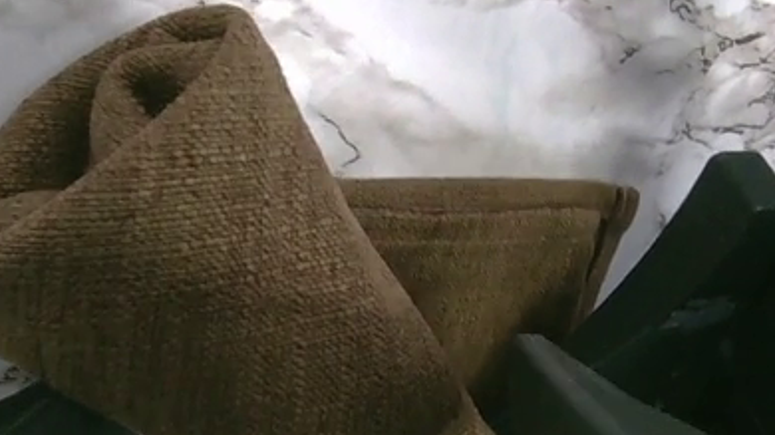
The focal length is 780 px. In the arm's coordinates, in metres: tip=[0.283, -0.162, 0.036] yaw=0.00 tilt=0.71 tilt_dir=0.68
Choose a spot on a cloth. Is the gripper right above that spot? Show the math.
Cloth: at (152, 241)
Spot straight below the gripper: (325, 353)
Gap right in the image ~ -0.035 m
Gap up in the image ~ 0.039 m
Image right, in the arm's axes = (cos(yaw), sin(yaw)) = (cos(0.00), sin(0.00)) = (1.000, 0.000)
Image up, in the arm's axes = (-sin(yaw), cos(yaw)) = (0.000, 1.000)
Move = gap right * image right + gap up * image up = -0.035 * (1.000, 0.000) + 0.039 * (0.000, 1.000) = (-0.035, 0.039) m
New position = tip + move = (0.283, -0.162) + (-0.035, 0.039) = (0.248, -0.123) m
Length of the move = sqrt((-0.035)**2 + 0.039**2) = 0.052 m
Lined up (within 0.02 m)? 0.052 >= 0.02, so no
